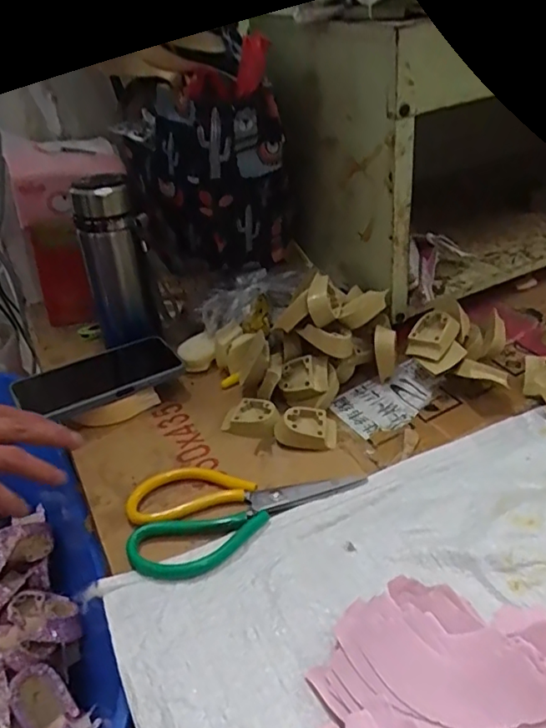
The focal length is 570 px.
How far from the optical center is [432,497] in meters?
0.460

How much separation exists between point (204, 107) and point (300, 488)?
35.6 cm

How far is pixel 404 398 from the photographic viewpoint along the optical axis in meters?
0.567

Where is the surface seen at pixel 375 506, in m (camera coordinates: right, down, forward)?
(0.083, 0.115, 0.461)

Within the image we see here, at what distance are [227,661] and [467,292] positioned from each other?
17.65 inches

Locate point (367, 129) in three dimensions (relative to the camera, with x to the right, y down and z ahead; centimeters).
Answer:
(8.9, -21.9, 53.3)

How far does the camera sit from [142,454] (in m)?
0.534

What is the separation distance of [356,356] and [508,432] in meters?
0.156

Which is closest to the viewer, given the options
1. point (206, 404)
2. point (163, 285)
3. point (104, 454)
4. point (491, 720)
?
point (491, 720)

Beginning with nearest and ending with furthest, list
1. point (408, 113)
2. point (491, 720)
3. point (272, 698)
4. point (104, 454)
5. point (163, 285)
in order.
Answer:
point (491, 720)
point (272, 698)
point (408, 113)
point (104, 454)
point (163, 285)

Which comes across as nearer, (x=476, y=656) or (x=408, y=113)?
(x=476, y=656)

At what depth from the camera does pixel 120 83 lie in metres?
0.707

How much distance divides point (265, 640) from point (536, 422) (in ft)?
1.016

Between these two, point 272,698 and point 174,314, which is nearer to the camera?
point 272,698

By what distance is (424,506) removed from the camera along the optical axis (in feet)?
1.487

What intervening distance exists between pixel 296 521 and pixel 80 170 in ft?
1.521

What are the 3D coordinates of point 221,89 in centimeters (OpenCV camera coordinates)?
(-4.8, -25.7, 53.3)

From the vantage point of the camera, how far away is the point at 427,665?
0.325m

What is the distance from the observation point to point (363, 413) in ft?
1.807

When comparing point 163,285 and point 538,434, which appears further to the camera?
point 163,285

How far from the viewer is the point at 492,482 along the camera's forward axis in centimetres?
46.6

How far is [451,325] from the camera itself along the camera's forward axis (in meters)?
0.558

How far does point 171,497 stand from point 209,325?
0.222 meters
